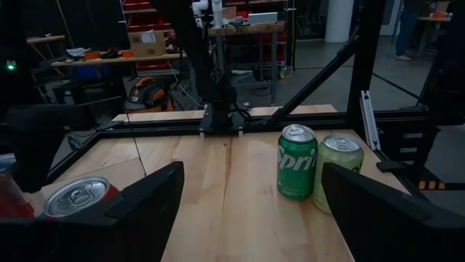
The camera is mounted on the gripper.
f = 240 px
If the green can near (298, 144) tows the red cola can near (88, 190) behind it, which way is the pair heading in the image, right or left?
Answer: right
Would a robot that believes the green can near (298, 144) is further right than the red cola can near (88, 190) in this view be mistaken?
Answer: no
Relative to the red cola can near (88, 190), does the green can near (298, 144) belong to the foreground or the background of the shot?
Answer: the background
